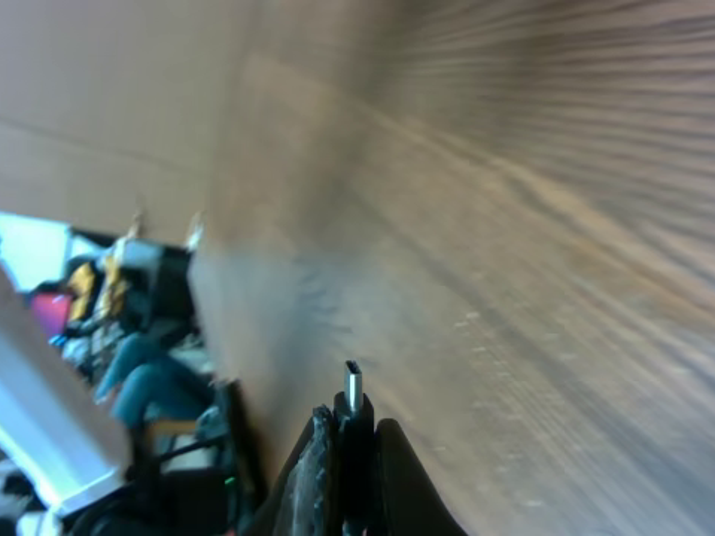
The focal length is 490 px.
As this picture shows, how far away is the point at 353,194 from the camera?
0.41 metres

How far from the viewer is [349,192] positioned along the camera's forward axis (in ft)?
1.38

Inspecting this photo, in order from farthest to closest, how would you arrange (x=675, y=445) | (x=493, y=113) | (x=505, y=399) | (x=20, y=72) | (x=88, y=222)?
(x=88, y=222)
(x=20, y=72)
(x=493, y=113)
(x=505, y=399)
(x=675, y=445)

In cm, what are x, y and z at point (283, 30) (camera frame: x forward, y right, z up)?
(64.8, -9.8, 32.0)

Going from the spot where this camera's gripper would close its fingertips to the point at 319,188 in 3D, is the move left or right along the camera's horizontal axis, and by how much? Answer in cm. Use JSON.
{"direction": "left", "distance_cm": 3.9}

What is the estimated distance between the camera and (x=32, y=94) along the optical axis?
0.74 meters

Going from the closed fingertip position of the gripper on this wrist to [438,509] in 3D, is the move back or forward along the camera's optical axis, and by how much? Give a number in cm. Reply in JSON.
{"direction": "back", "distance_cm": 3.4}

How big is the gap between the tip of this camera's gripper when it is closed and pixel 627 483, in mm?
147

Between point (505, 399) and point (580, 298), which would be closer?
point (580, 298)

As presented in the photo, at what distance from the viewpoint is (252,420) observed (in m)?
0.54

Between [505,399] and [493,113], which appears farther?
[493,113]

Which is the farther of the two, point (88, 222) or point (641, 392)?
point (88, 222)

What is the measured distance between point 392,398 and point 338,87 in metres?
0.30

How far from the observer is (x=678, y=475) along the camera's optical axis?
171 mm

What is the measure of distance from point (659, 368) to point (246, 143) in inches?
25.66

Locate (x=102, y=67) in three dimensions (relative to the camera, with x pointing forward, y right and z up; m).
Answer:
(0.756, -0.398, 0.313)

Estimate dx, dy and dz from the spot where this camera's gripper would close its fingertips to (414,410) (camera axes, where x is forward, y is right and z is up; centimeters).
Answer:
(20.6, 3.4, -5.5)

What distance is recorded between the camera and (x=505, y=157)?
0.27 m

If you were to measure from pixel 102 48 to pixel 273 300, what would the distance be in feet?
1.71

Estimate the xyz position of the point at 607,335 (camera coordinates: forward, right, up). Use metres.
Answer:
(0.202, 0.106, -0.029)

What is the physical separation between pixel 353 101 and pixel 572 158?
0.26 metres

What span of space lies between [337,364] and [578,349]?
219 mm

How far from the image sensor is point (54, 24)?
70.9 cm

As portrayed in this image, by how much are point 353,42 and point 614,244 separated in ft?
1.14

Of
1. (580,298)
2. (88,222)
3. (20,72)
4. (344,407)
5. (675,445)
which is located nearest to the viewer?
(344,407)

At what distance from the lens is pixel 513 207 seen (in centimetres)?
25.6

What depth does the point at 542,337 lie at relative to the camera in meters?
0.23
